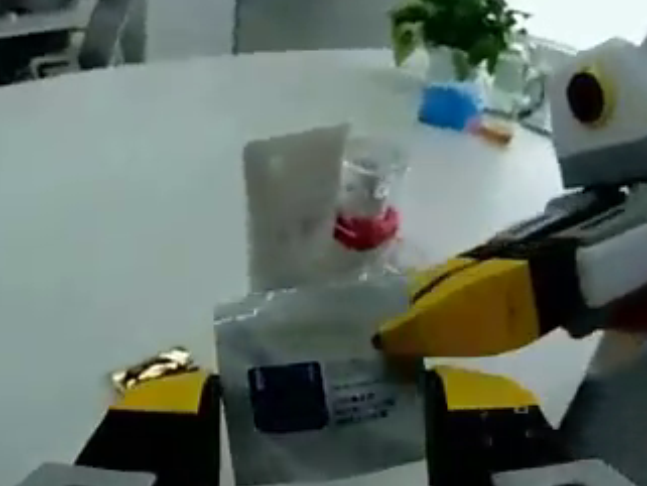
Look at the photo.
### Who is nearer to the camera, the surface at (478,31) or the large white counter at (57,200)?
large white counter at (57,200)

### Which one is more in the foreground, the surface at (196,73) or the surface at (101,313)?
surface at (101,313)

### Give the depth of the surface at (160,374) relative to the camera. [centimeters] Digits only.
27.9

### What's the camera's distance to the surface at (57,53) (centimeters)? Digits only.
196.5

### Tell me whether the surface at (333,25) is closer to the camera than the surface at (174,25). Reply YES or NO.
NO

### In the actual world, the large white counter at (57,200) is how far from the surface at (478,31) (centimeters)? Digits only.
101.6

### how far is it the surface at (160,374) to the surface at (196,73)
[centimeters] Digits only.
89.2

